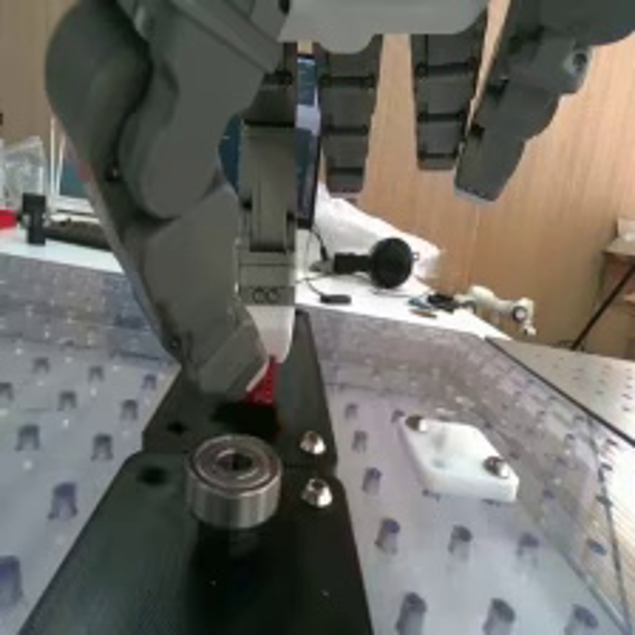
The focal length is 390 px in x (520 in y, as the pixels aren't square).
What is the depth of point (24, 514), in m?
0.107
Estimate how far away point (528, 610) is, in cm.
10.8
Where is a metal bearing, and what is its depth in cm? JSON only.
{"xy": [233, 480], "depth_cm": 9.4}
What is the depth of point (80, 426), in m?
0.146
